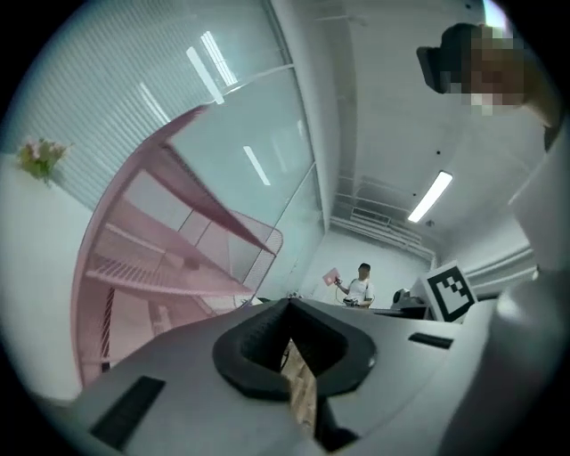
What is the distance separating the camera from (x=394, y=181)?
7.030 feet

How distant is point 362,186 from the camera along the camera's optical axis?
105.72 inches

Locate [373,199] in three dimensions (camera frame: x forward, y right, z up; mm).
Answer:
(2775, 2019, 757)

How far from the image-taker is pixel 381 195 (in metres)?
2.575

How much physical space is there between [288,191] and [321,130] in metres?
0.981

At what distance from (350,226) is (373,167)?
1.497m

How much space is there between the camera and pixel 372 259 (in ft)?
9.429

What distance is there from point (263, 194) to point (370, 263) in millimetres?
3015

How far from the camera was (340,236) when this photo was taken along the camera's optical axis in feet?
11.063

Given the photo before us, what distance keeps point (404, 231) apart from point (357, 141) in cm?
225.2

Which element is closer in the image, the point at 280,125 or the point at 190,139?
the point at 190,139

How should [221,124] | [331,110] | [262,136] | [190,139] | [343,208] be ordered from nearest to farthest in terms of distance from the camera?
1. [190,139]
2. [221,124]
3. [262,136]
4. [331,110]
5. [343,208]

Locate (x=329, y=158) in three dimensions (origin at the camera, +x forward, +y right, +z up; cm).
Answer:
(197.0, 69.9, 117.5)

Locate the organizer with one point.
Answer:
(150, 266)

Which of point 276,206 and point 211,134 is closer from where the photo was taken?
point 211,134

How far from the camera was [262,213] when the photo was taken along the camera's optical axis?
3.595ft

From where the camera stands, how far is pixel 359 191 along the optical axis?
2840mm

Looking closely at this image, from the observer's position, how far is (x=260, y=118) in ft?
2.401
